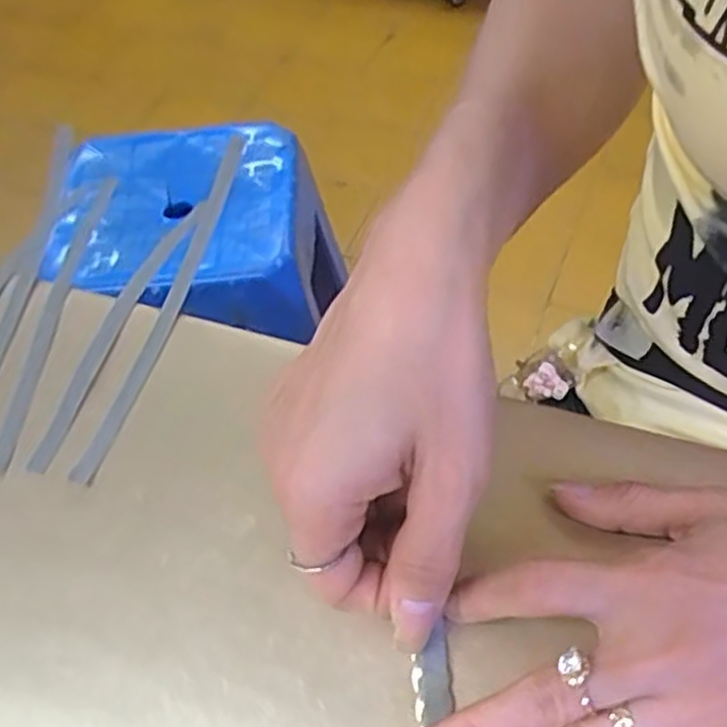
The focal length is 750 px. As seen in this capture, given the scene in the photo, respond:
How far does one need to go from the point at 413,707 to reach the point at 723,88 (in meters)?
0.197

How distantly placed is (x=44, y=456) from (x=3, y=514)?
0.087 feet

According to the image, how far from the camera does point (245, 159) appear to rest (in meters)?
0.885

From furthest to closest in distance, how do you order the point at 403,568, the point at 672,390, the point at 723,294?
1. the point at 672,390
2. the point at 723,294
3. the point at 403,568

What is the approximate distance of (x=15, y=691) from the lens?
0.832 ft

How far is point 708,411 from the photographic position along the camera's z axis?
12.06 inches

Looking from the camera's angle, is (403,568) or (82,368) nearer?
(403,568)

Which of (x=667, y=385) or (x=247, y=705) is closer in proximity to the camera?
(x=247, y=705)

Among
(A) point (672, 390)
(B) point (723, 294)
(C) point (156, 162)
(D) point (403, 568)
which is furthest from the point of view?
(C) point (156, 162)

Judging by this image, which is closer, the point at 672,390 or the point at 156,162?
the point at 672,390

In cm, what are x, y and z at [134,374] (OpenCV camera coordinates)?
(-9.5, 0.8, 33.6)

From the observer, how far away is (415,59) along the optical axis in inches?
76.67

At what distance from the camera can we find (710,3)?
18.4 cm

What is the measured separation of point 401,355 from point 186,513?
126 mm

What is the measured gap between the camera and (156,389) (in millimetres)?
332

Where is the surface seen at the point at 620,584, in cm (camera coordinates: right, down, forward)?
(7.5, 6.5, 20.4)

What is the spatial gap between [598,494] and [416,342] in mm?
95

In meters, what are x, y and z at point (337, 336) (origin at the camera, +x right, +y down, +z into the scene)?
(-0.007, -0.006, 0.232)

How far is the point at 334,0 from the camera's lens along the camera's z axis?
2.047 meters

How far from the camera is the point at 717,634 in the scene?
0.187m

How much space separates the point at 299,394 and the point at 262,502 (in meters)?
0.070

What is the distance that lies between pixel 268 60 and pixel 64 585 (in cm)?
187.7

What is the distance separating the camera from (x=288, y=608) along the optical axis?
0.840ft
